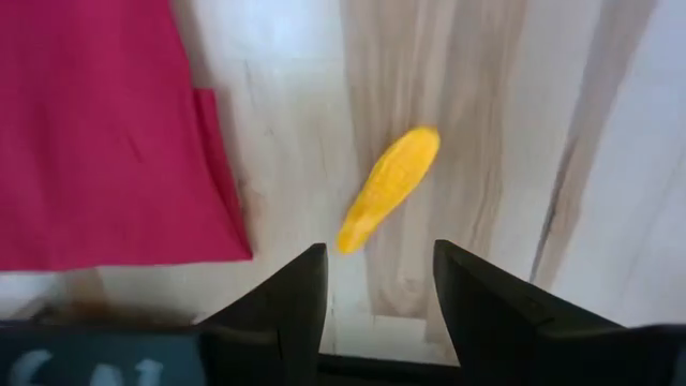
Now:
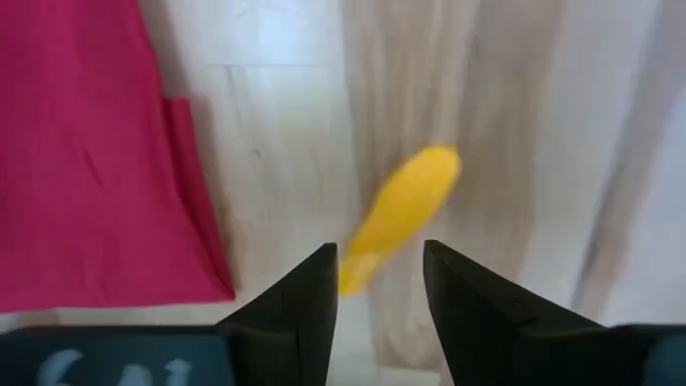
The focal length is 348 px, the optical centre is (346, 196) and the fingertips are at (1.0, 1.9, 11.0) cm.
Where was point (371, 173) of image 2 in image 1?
[367, 150]
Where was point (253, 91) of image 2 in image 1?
[266, 81]
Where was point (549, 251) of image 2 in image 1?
[516, 215]
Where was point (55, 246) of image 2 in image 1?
[101, 215]
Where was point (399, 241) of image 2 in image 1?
[391, 207]
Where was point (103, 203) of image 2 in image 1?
[142, 180]
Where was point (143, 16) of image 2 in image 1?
[175, 20]
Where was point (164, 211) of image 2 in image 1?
[194, 186]
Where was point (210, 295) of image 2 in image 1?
[231, 255]
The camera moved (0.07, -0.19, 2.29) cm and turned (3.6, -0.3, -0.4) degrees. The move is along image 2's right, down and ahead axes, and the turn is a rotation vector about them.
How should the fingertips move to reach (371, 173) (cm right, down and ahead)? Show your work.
Same point in image 1: (367, 150)
Lens distortion: small
Without the rotation = (367, 150) rotated by (-3.6, 0.3, 0.4) degrees = (369, 172)
Parallax in x = 369 - 371 = -2 px, too small to triangulate
Depth ≈ 11.7 cm
Right of the camera = (x - centre x) × depth / focal length = (371 - 346) × 11.7 / 348 = 0.8 cm
Down from the camera = (y - centre y) × depth / focal length = (173 - 196) × 11.7 / 348 = -0.8 cm
From the fingertips = (right, down, depth) - fingertips = (0.8, -0.8, 11.7) - (1.0, 1.9, 11.0) = (-0.2, -2.7, 0.7) cm
Would closing now pinch that exact spot? no
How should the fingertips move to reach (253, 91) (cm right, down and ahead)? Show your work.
Same point in image 1: (266, 81)
Lens distortion: small
Without the rotation = (266, 81) rotated by (-3.6, 0.3, 0.4) degrees = (270, 104)
Parallax in x = 270 - 253 = 17 px
Pixels from centre = 270 - 346 = -76 px
Depth = (focal length × move right - pixels from centre × move ahead) / parallax = (348 × 0.07 - (-76) × 2.29) / 17 = (24.36 - (-174.04)) / 17 = 198.4 / 17 = 11.7 cm
Right of the camera = (x - centre x) × depth / focal length = (253 - 346) × 11.7 / 348 = -3.1 cm
Down from the camera = (y - centre y) × depth / focal length = (91 - 196) × 11.7 / 348 = -3.5 cm
From the fingertips = (right, down, depth) - fingertips = (-3.1, -3.5, 11.7) - (1.0, 1.9, 11.0) = (-4.1, -5.4, 0.7) cm
Would closing now pinch that exact spot? no
